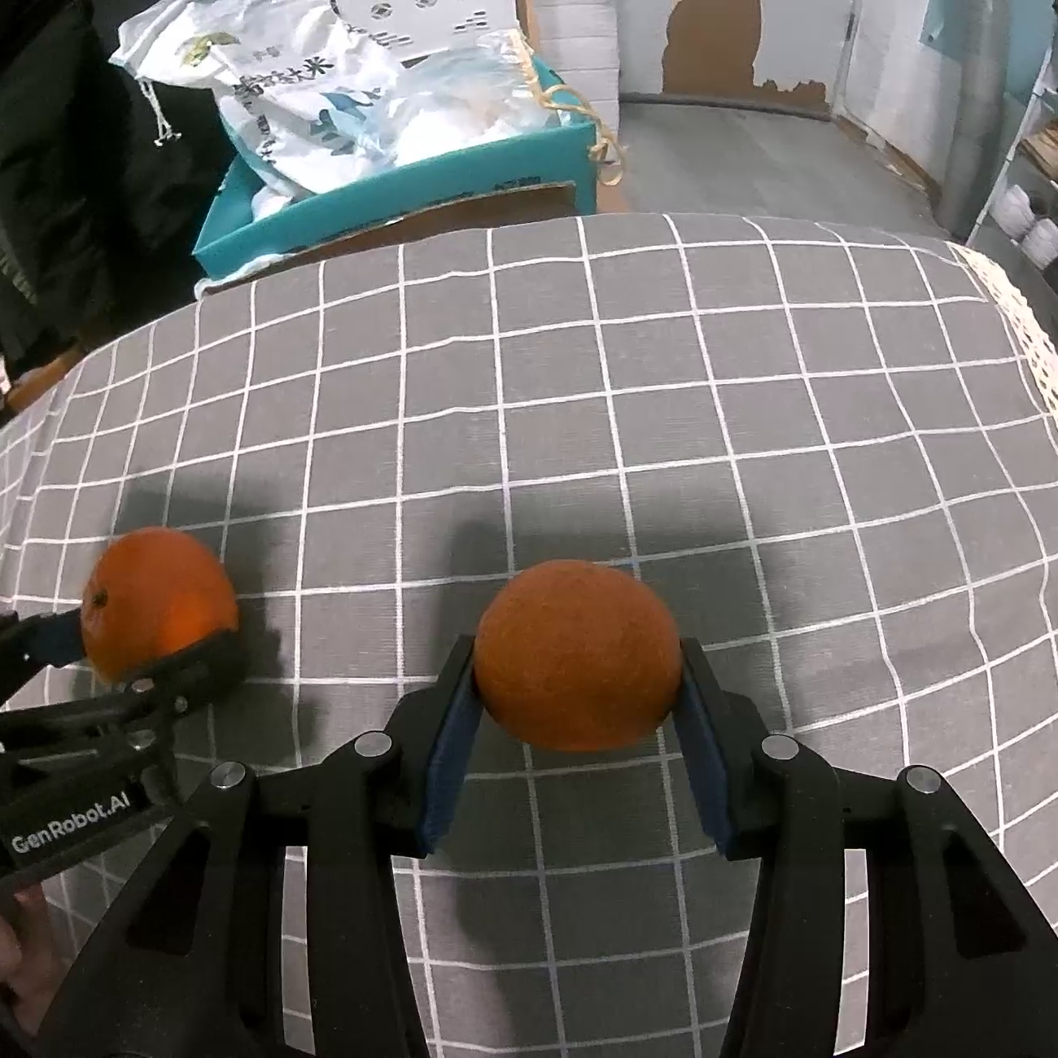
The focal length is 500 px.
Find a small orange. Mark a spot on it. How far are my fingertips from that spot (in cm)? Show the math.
Where the fingertips would meet: pixel (581, 664), depth ≈ 12.9 cm
Small orange: pixel (577, 648), depth ≈ 9.3 cm
Ahead = object depth - fingertip depth = 9.3 - 12.9 = -3.6 cm
Right of the fingertips ≈ -0.1 cm
Down from the fingertips ≈ -1.4 cm
Total distance = √(ahead² + right² + down²) = √((-3.6)² + (-0.1)² + (-1.4)²) = 3.9 cm
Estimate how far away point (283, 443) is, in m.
0.18
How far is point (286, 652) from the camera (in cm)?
15.4
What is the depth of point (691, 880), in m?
0.12
